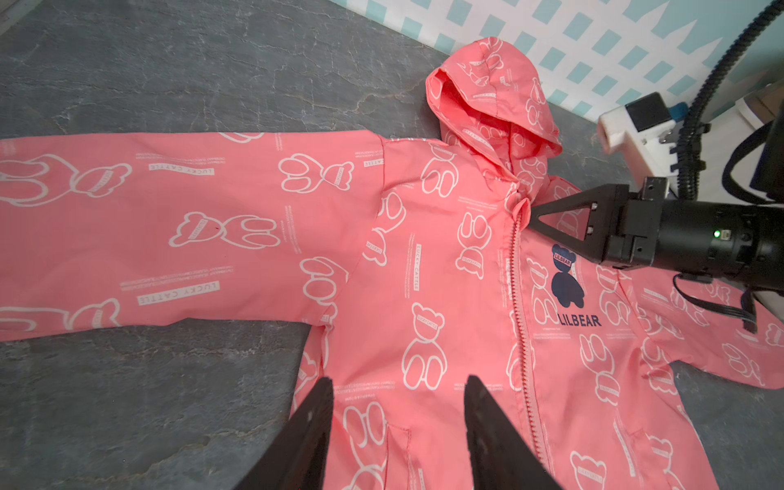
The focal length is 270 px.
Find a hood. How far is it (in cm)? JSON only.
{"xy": [486, 96], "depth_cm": 32.5}
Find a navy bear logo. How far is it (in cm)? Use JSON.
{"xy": [567, 290], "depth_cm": 31.1}
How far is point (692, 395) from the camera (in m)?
0.325
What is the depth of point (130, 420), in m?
0.162
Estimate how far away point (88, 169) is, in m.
0.194
